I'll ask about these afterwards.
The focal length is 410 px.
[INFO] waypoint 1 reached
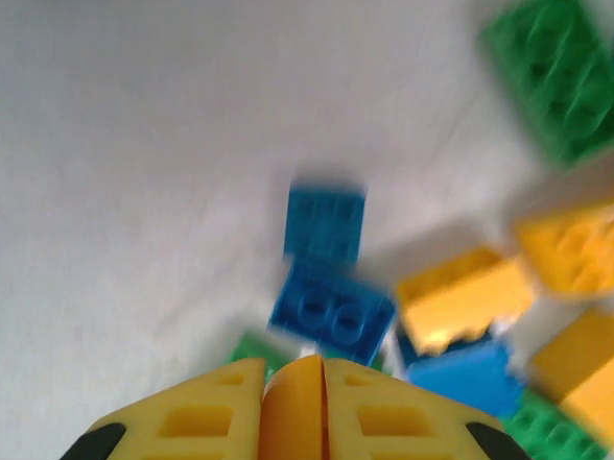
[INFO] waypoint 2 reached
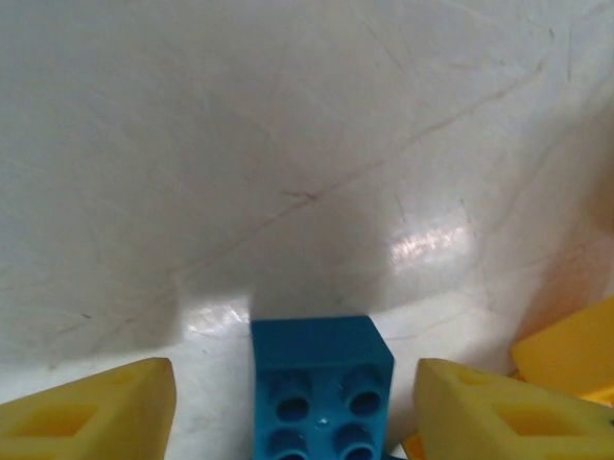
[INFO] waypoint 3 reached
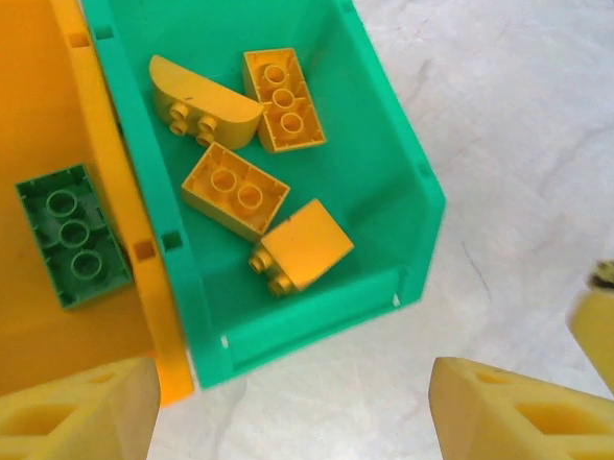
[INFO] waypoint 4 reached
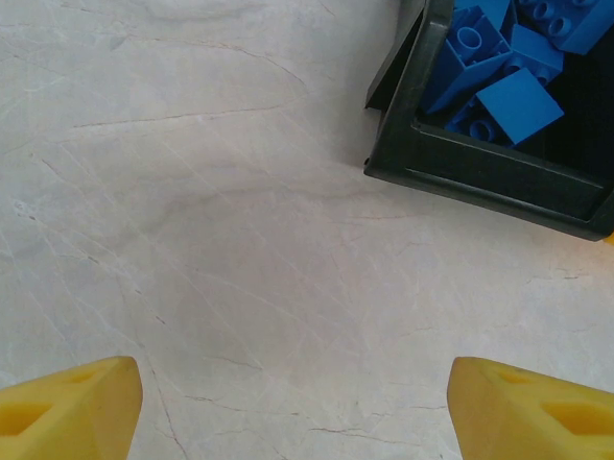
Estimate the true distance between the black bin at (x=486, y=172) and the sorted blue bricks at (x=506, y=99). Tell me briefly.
I get 5.1cm.
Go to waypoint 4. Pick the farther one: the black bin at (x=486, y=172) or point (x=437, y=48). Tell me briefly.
the black bin at (x=486, y=172)
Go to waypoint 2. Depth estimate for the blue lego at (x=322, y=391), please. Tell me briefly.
About 9.3cm from the camera.
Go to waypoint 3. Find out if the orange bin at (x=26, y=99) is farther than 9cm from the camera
Yes
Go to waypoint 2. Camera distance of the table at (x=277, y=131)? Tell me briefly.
8.9cm from the camera.
